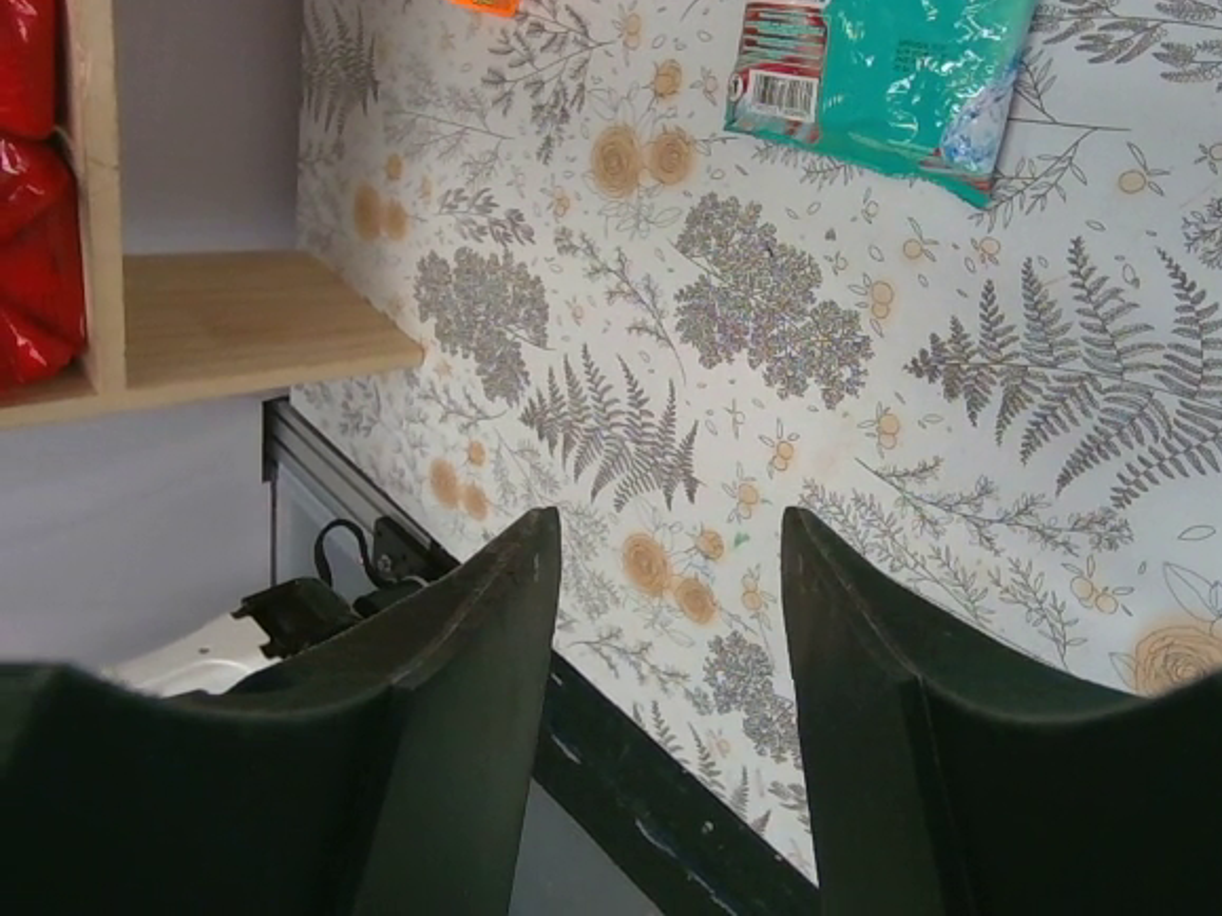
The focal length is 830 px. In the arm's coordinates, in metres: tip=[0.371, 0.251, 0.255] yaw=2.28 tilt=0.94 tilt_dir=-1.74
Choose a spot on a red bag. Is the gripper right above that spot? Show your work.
Red bag: at (39, 214)
Where the gripper would land: (1080, 375)
Offset right in the picture ≈ -0.428 m
Offset up in the picture ≈ 0.068 m
Picture right, in the arm's axes = (cos(yaw), sin(yaw)) = (cos(2.28), sin(2.28)) = (-0.651, 0.759)
Picture up, in the arm's axes = (-sin(yaw), cos(yaw)) = (-0.759, -0.651)
Move = offset right × picture right + offset up × picture up = -0.428 × (-0.651, 0.759) + 0.068 × (-0.759, -0.651) = (0.227, -0.369) m
Target = tip + move = (0.371, 0.251) + (0.227, -0.369) = (0.598, -0.118) m
Length of the move = √(0.227² + (-0.369)²) = 0.433 m
Lined up (within 0.02 m)? 0.433 ≥ 0.02, so no
